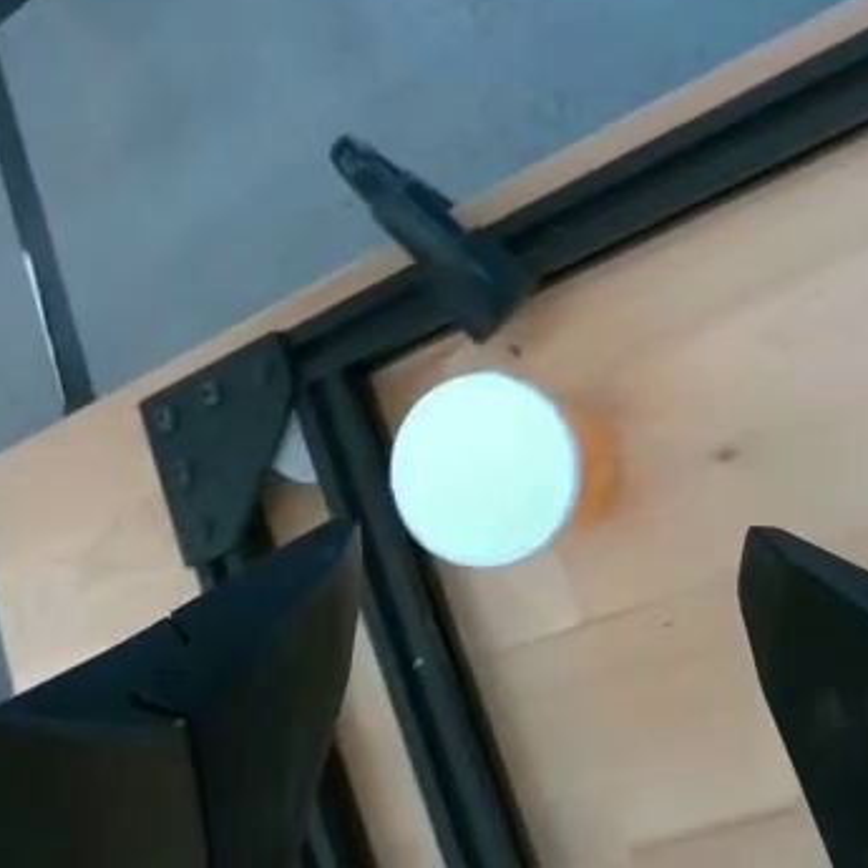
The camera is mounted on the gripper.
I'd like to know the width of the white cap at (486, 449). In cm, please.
4.6
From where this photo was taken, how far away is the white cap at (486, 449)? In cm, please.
19.1
